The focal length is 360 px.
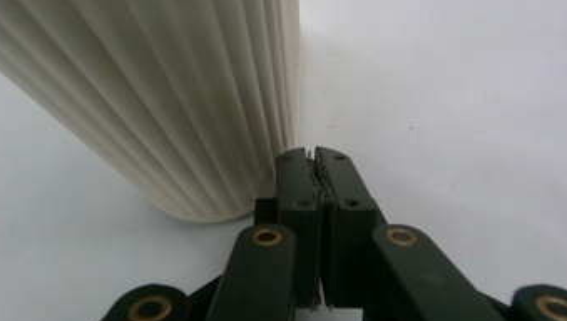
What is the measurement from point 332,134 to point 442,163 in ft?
0.122

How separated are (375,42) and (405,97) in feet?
0.090

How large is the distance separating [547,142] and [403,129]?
0.046 meters

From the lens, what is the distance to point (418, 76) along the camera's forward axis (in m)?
0.134

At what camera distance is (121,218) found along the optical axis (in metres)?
0.117

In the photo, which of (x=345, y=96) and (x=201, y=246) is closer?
(x=201, y=246)

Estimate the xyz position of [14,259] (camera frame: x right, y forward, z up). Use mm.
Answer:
(-85, 113, -31)

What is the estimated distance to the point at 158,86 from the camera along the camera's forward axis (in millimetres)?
55

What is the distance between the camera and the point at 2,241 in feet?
0.381

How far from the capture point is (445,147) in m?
0.121

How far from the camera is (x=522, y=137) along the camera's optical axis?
0.398 ft

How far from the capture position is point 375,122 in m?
0.127

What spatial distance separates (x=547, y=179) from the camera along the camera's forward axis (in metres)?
0.115

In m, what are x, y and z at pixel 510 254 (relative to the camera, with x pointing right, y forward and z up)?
(0.066, 0.106, -0.027)

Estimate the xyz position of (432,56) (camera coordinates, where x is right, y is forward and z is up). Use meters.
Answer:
(0.056, 0.138, 0.040)

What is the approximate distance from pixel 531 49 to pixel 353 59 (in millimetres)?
66

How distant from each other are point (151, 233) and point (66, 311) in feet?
0.105

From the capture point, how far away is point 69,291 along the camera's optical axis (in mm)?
108

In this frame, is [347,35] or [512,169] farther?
[347,35]

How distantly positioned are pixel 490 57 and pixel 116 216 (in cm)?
14.5
